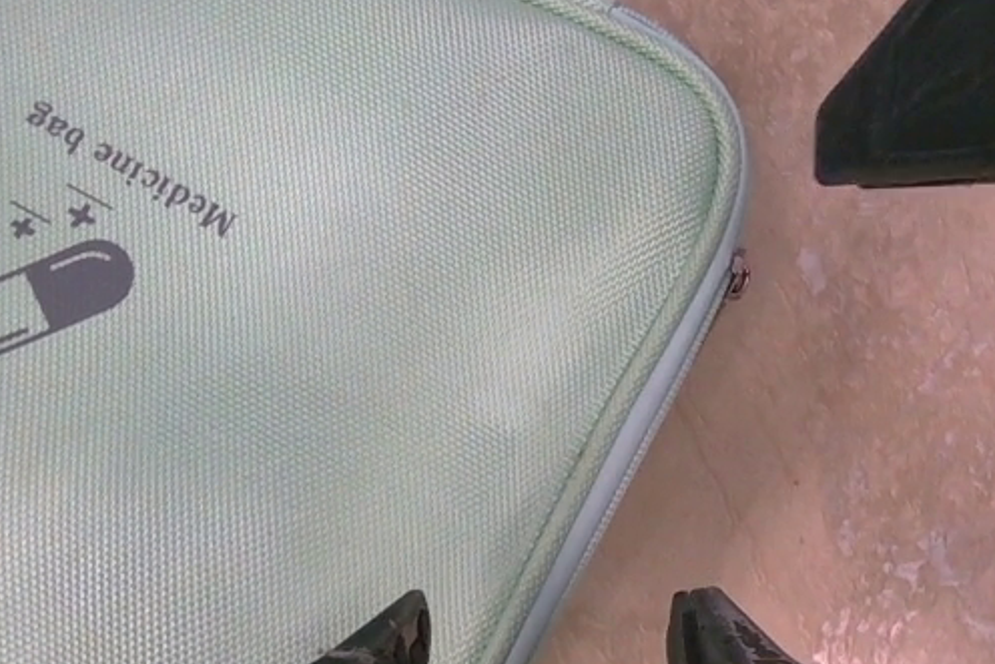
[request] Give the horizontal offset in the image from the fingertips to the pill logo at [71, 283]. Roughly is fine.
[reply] It's 0.11 m to the left.
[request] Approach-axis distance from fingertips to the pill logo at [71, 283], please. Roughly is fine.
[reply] It's 0.07 m.
